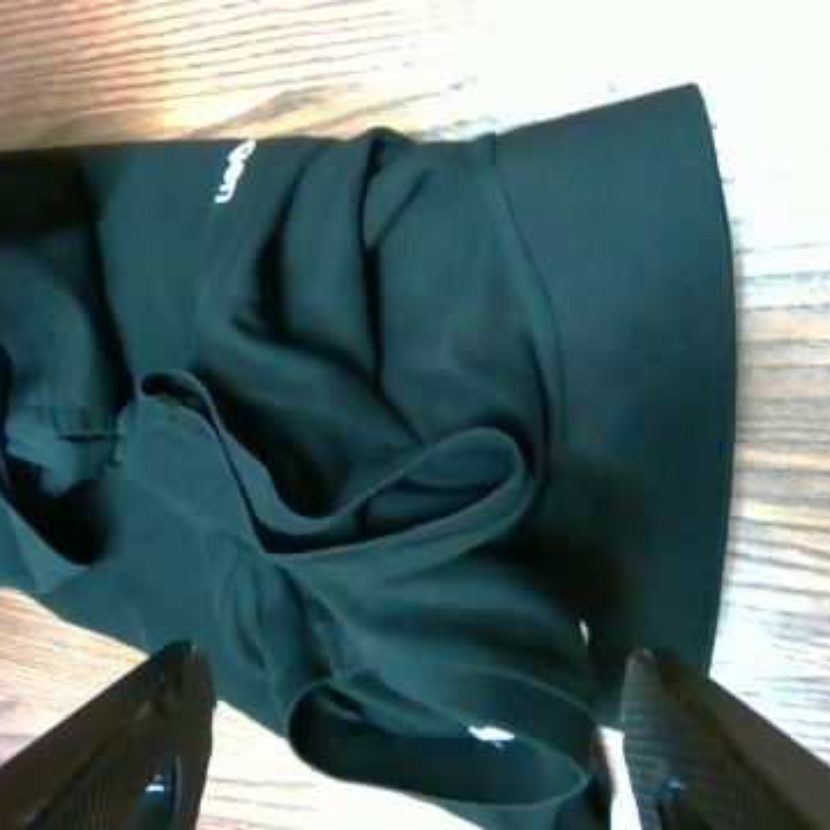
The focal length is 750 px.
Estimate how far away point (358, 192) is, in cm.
23.0
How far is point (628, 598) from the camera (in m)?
0.243
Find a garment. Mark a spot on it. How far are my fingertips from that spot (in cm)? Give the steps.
Where the fingertips would meet: at (413, 686), depth ≈ 9.5 cm
Garment: at (326, 446), depth ≈ 23.9 cm
Ahead = object depth − fingertip depth = 23.9 − 9.5 = 14.4 cm
Right of the fingertips ≈ -2.8 cm
Down from the fingertips ≈ -2.4 cm
Distance = √(ahead² + right² + down²) = √(14.4² + (-2.8)² + (-2.4)²) = 14.9 cm
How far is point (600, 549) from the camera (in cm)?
24.3
